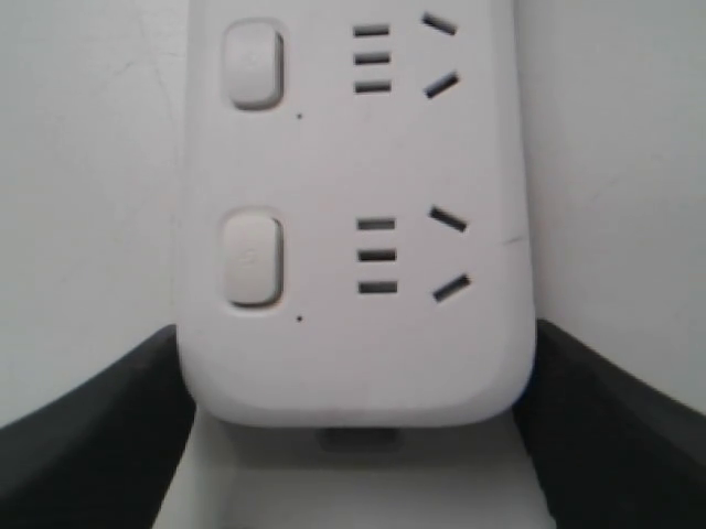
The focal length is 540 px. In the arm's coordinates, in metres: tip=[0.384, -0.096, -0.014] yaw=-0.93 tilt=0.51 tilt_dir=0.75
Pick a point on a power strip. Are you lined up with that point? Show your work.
Power strip: pixel (354, 292)
Going straight down, the gripper lands at: (358, 384)
Offset right in the picture ≈ 0.000 m
Offset up in the picture ≈ 0.019 m
Picture right, in the arm's axes = (cos(yaw), sin(yaw)) = (cos(-0.93), sin(-0.93)) = (0.598, -0.802)
Picture up, in the arm's axes = (-sin(yaw), cos(yaw)) = (0.802, 0.598)
Move = offset right * picture right + offset up * picture up = 0.000 * (0.598, -0.802) + 0.019 * (0.802, 0.598) = (0.015, 0.011) m
Goal = tip + move = (0.384, -0.096) + (0.015, 0.011) = (0.399, -0.085) m
Length of the move = sqrt(0.015^2 + 0.011^2) = 0.019 m
Lined up (within 0.02 m)? 0.019 < 0.02, so yes
